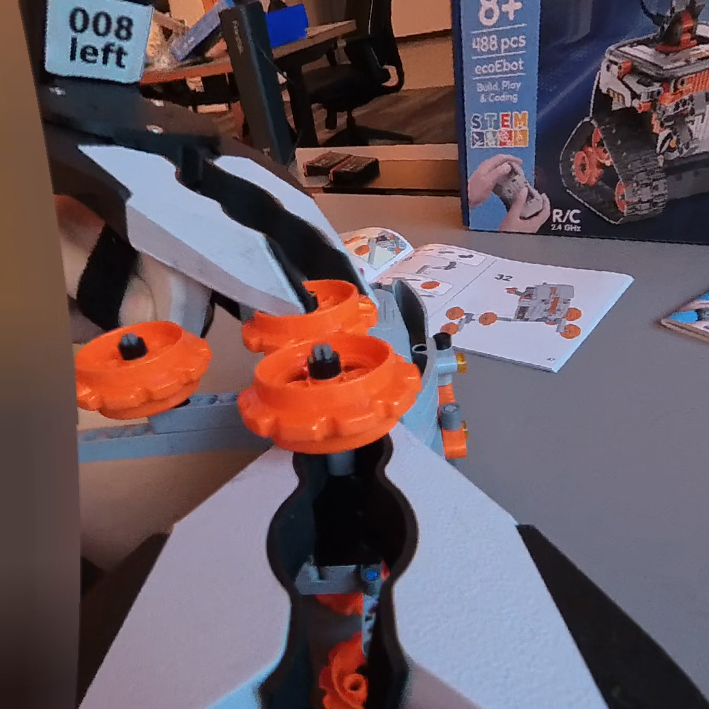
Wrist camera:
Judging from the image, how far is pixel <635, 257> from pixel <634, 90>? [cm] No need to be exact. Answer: 10cm
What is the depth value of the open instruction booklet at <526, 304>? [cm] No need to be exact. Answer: 40cm
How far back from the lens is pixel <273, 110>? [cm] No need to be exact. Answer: 83cm
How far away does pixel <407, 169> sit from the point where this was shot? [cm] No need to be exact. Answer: 73cm
